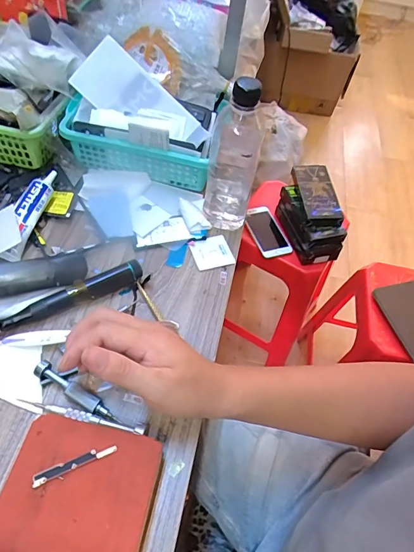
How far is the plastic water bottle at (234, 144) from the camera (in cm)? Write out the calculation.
Endpoints: (249, 76), (219, 229)
Real size ≈ 18.9 cm
Size in pixels = sqrt((249 - 219)^2 + (229 - 76)^2) = 156 px
Focal length ≈ 400 px
Distance = focal length * real size / size in pixels = 400 * 18.9 / 156 = 48.5 cm
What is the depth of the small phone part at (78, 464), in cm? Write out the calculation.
Endpoints: (31, 484), (115, 445)
Real size ≈ 7.6 cm
Size in pixels = sqrt((115 - 31)^2 + (484 - 445)^2) = 93 px
Distance = focal length * real size / size in pixels = 400 * 7.6 / 93 = 32.7 cm
